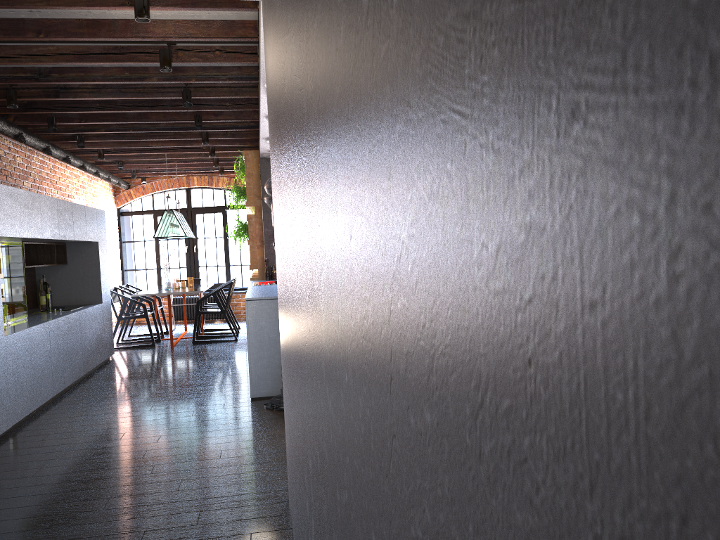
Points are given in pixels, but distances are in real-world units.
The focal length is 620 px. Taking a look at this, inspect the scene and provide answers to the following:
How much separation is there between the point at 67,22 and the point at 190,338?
5.77 metres

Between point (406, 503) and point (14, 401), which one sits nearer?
point (406, 503)

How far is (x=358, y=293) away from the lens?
486 mm

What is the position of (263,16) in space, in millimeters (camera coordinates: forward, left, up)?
(2829, 439, 1168)

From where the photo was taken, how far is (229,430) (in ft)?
14.1

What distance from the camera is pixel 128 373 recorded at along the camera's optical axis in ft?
21.6

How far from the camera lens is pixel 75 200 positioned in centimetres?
888

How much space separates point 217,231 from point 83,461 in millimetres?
44863

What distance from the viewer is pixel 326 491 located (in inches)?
34.7

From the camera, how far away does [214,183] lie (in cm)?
1111

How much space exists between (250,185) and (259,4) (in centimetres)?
495

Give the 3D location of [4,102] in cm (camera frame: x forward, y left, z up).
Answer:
(574, 327, 158)

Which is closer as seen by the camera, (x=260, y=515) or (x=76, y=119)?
(x=260, y=515)

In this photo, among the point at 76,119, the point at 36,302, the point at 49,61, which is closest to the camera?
the point at 49,61

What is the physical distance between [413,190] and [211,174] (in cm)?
1131

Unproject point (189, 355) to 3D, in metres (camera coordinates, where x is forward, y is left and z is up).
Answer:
(7.54, 2.06, -0.98)

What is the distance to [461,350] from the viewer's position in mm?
239

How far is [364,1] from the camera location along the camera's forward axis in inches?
15.6

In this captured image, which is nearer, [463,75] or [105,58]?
[463,75]

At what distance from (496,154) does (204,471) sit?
3.63m

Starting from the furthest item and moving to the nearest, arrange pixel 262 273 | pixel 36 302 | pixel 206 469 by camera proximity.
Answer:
pixel 262 273 → pixel 36 302 → pixel 206 469

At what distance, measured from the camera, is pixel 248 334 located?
5122 millimetres

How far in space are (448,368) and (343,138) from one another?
1.01 feet
